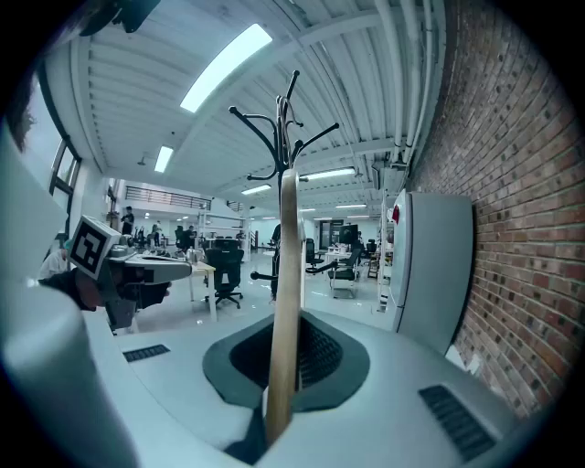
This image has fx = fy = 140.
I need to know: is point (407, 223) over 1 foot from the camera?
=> Yep
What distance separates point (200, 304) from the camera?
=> 6.6 feet
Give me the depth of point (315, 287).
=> 10.7 feet
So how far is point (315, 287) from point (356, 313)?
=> 4.4 feet
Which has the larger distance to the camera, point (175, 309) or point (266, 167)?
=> Point (266, 167)
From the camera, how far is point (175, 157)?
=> 6.8 feet
